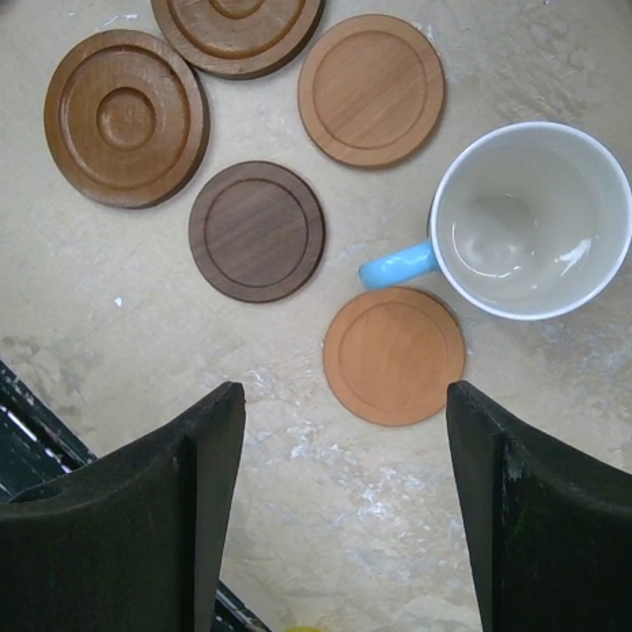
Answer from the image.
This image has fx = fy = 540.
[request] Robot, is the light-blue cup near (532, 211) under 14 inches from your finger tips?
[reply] Yes
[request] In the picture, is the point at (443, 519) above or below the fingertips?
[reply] Below
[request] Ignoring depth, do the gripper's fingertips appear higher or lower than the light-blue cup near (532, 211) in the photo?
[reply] Lower
